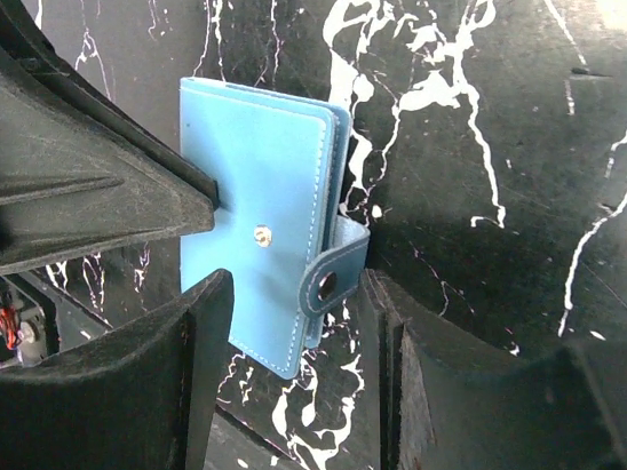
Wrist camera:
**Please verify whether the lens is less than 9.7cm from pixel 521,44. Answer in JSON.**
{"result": false}

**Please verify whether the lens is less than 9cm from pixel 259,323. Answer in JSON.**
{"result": false}

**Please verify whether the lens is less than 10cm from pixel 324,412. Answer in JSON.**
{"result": false}

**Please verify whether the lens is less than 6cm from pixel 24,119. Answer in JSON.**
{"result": false}

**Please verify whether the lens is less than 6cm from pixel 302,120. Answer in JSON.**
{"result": false}

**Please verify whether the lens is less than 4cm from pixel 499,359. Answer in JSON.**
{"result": false}

